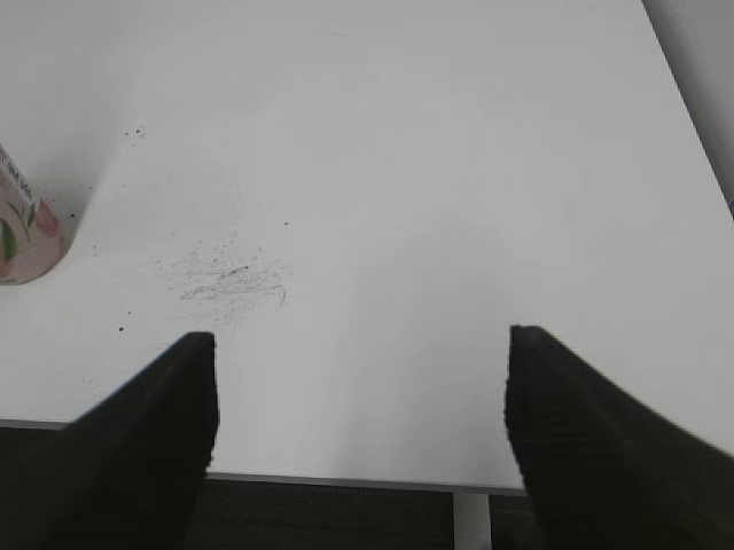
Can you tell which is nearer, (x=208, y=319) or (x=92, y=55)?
(x=208, y=319)

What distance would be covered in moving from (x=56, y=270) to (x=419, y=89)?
333 mm

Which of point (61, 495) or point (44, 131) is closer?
point (61, 495)

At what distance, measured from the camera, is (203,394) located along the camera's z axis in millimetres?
109

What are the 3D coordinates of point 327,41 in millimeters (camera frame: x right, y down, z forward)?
(-42, -210, 559)

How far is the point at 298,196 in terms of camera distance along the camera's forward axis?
0.44 metres

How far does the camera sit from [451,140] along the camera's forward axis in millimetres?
477

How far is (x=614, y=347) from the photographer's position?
1.200 feet

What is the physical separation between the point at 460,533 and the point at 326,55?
940 mm

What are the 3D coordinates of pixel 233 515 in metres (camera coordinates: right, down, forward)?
(-0.269, 0.517, 1.121)

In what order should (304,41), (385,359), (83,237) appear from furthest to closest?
(304,41)
(83,237)
(385,359)

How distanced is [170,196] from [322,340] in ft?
0.58

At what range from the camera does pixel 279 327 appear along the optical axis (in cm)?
37.6

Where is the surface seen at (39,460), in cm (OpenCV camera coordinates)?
(-4.3, 2.7, 7.4)

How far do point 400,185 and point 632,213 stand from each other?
0.18 meters

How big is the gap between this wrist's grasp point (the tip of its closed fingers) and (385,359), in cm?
24.5

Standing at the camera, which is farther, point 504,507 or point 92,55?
point 504,507

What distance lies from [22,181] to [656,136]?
1.567ft

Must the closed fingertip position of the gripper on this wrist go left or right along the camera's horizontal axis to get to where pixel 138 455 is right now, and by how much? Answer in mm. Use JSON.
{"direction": "left", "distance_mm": 32}

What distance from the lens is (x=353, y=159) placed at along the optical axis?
0.47 meters

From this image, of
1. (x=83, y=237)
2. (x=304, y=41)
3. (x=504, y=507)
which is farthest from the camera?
(x=504, y=507)

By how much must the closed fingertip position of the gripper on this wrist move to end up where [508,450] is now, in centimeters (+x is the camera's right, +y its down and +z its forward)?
(8.2, 8.9, 20.7)

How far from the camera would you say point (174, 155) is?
0.47 metres

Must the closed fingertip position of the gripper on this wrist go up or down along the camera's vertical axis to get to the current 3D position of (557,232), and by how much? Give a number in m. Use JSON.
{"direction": "up", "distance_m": 0.042}

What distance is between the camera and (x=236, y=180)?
45.4 cm

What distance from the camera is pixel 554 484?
97mm

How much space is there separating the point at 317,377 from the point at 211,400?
0.805 feet
